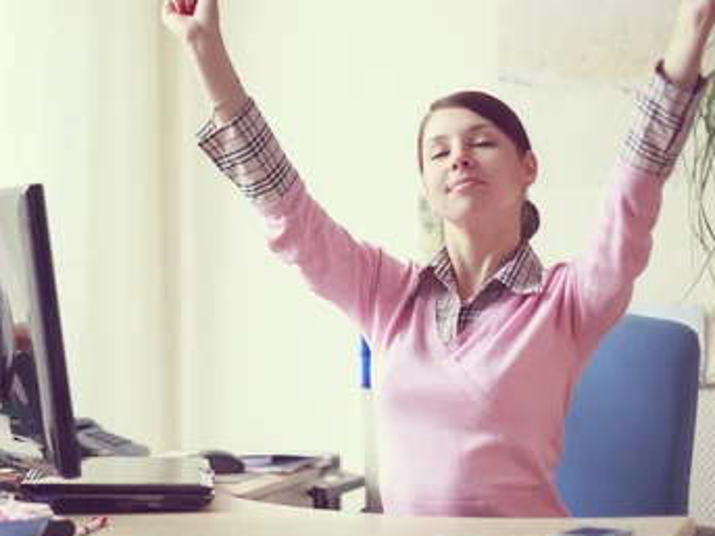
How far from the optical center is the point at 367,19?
361 centimetres

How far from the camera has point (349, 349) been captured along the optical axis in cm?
359

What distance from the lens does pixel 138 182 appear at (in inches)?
142

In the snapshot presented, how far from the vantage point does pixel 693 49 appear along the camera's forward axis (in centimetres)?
172

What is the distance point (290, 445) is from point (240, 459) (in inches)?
44.0

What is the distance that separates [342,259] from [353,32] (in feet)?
5.41

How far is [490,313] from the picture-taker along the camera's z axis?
1994 mm

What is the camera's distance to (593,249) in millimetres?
1914

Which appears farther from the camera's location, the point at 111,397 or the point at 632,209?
the point at 111,397

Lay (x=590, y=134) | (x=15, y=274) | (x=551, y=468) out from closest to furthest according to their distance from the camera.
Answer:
(x=15, y=274) < (x=551, y=468) < (x=590, y=134)

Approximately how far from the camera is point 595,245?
6.26 feet

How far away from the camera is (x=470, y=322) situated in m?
2.01

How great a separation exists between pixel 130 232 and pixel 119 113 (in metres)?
0.29

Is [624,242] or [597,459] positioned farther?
[597,459]

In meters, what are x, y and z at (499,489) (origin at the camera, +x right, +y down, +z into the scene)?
(0.18, 0.29, 1.92)

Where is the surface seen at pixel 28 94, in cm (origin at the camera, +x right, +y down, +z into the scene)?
(-71, -37, 317)

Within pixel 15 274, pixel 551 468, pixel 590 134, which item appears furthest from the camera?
pixel 590 134

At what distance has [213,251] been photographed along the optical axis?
3.72m

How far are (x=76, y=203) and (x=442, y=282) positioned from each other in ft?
5.01

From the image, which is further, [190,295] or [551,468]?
[190,295]

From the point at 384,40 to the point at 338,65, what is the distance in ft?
0.42

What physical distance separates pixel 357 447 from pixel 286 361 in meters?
0.28

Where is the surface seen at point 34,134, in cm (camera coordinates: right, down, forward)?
(-70, -29, 319)
